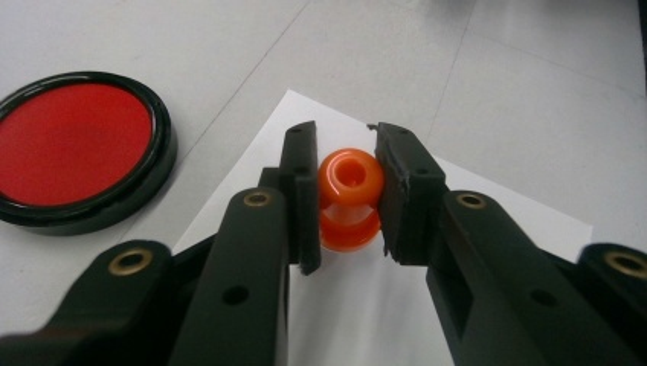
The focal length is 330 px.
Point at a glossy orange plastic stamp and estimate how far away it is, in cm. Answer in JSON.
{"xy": [351, 177], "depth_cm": 10.0}
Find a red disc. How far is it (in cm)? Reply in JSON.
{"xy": [75, 133], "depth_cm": 12.4}
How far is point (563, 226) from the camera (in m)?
0.142
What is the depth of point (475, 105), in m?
0.170
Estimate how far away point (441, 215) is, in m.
0.074
